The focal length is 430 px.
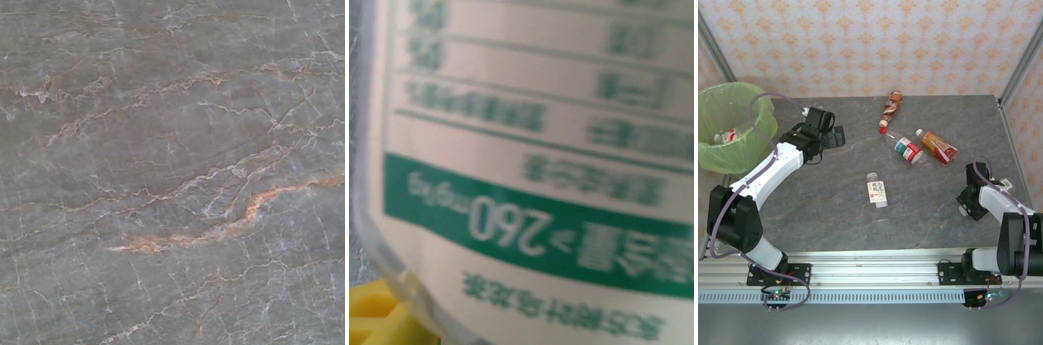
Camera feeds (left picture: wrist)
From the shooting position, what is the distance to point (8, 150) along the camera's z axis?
0.277 metres

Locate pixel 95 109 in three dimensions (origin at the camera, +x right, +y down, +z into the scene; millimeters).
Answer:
(-53, -43, 295)

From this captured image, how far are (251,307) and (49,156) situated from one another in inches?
6.37

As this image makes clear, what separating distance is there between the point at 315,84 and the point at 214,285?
0.170 metres

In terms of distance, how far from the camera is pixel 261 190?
11.68 inches

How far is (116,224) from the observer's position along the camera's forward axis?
0.273 metres

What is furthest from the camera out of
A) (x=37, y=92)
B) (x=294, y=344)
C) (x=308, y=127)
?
(x=308, y=127)

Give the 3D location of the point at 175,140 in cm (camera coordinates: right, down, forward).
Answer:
(0.2, -2.2, 29.8)

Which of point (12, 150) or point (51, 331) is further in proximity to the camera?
point (12, 150)

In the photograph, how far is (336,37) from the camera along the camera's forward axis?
34.7cm

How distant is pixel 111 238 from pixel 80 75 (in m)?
0.118

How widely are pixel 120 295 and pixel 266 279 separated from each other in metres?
0.093

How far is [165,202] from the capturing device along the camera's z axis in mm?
283

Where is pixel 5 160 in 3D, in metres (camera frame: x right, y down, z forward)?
(-0.109, -0.008, 0.274)

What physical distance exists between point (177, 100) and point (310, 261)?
141mm

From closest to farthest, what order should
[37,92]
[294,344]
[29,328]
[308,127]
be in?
[29,328], [294,344], [37,92], [308,127]

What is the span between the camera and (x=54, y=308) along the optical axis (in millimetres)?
252

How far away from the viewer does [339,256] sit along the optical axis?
0.291 metres

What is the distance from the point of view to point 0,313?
0.246 m

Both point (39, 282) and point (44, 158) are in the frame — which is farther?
point (44, 158)

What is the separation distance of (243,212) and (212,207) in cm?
2.1

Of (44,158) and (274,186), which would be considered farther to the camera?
(274,186)

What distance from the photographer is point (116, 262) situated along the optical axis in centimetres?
26.6
